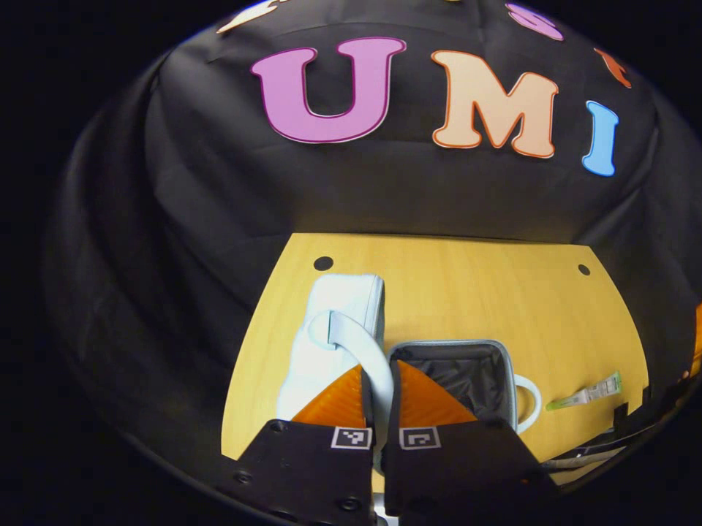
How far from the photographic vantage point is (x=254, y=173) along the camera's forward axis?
0.453 metres

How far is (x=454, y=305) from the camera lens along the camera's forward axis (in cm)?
41.3

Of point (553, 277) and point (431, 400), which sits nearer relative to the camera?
point (431, 400)

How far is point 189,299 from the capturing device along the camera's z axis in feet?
1.976

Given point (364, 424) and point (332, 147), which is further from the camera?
point (332, 147)

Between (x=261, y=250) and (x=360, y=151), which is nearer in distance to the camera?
(x=360, y=151)

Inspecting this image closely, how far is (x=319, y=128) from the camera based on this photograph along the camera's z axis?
0.334 meters

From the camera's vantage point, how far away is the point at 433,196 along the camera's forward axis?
1.424 feet

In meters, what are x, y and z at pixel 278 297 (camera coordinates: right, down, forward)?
(-0.158, 0.083, 0.481)

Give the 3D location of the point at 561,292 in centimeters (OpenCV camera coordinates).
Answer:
(48.1, 7.7, 37.2)

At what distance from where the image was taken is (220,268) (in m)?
0.727

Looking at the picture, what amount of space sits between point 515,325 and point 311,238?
1.716ft

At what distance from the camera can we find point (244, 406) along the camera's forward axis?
0.310 m

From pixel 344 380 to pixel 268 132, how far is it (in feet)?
1.491

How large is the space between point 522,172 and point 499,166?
54mm

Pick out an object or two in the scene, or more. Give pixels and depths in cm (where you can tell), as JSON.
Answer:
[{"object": "small green-and-white skin care tube", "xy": [586, 393]}, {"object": "wooden table", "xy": [473, 292], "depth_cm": 42.5}, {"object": "pale suitcase lid", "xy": [338, 314]}]

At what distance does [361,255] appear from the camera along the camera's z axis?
1.757 ft

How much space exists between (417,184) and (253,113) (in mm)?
359
